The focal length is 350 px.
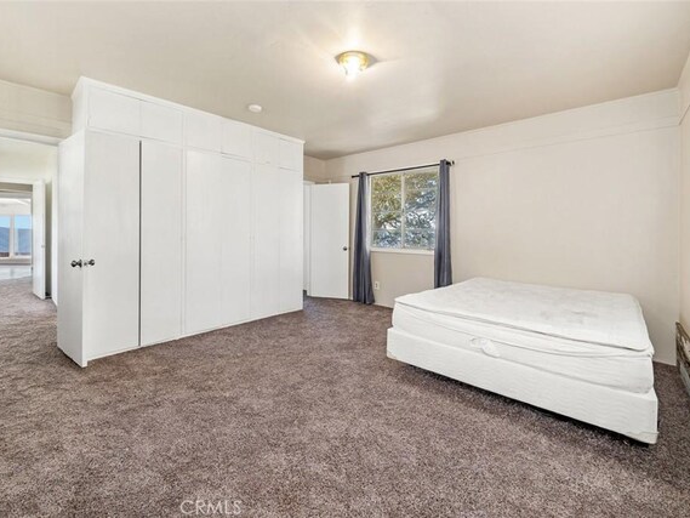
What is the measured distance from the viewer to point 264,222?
4507 millimetres

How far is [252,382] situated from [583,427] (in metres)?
2.19

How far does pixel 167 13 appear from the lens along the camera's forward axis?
6.83 ft

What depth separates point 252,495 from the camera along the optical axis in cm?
149

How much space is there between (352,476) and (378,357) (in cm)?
160

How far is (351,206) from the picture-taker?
5.84 m

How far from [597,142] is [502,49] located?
1.80 m

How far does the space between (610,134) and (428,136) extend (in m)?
1.99

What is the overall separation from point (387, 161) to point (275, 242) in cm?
215

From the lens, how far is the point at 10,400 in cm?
227

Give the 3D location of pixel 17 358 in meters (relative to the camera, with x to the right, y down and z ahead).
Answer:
(-2.91, 0.88, 3.02)

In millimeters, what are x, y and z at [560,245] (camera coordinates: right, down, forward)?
(2335, -145, 3794)

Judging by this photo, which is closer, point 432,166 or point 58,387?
point 58,387

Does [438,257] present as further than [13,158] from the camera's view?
No

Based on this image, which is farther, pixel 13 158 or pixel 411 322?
pixel 13 158

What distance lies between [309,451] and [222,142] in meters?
3.44

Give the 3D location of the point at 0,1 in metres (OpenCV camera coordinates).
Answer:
(-2.02, -1.51, 1.99)

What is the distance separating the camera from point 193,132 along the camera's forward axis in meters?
3.70

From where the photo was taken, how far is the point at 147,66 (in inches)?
107

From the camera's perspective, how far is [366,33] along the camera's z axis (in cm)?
231

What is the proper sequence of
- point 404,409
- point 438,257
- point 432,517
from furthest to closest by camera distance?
point 438,257
point 404,409
point 432,517

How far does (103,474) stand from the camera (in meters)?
1.59

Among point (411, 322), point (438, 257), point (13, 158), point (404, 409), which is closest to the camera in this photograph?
point (404, 409)
